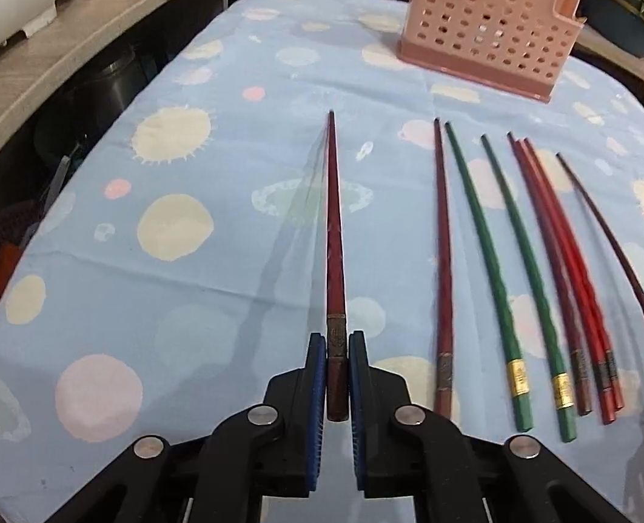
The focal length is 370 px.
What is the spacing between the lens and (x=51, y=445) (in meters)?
0.132

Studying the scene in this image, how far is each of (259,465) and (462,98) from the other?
0.344 meters

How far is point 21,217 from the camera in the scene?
422 millimetres

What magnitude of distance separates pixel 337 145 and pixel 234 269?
0.120 meters

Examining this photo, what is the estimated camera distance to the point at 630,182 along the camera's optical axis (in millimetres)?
280

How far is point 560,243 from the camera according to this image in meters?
0.226

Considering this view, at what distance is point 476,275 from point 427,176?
81mm

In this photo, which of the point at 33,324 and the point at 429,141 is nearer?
the point at 33,324

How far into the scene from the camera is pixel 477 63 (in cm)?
32.4

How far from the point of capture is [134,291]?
0.185 metres

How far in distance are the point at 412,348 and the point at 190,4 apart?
0.641 metres

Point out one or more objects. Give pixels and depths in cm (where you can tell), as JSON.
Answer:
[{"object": "maroon chopstick", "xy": [334, 241]}, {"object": "bench", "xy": [190, 289], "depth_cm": 18.9}]

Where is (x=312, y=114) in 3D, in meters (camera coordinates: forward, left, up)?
(0.276, 0.008, 0.114)

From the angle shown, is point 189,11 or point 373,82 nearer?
point 373,82

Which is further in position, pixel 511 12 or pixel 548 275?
pixel 511 12

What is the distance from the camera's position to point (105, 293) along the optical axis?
182mm

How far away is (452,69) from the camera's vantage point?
0.339 meters

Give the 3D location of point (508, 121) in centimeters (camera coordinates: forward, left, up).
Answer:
(30.0, -17.4, 13.0)
